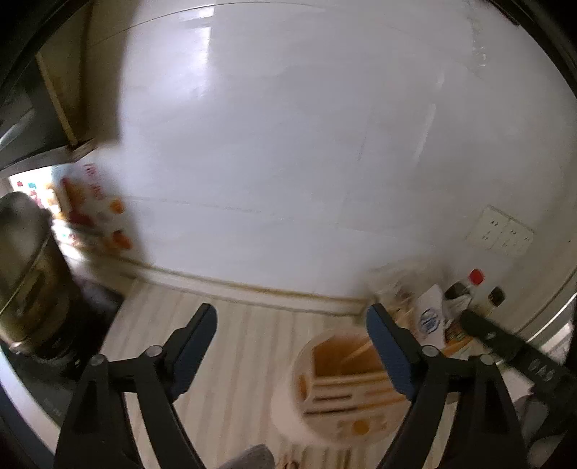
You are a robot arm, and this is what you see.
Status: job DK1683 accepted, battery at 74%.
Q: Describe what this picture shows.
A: Black gripper fingers reach over a pale striped counter with a white and wooden container holding packets and bottles, in front of a plain grey-white wall, with a dark rounded metal object at the left.
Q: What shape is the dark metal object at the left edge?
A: Rounded, like a cylinder
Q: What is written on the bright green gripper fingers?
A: The gripper fingers are black, not green, and no writing is visible on them.
Q: In terms of depth, which comes first from the camera: the spot at (x=426, y=198) or the spot at (x=479, y=247)?
A: spot at (x=426, y=198)
Q: How far are the pale striped worktop near (x=231, y=346) and the spot at (x=203, y=78) from each other in inches? Round it. Leave out the unit.
A: 18
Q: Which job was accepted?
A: DK1683
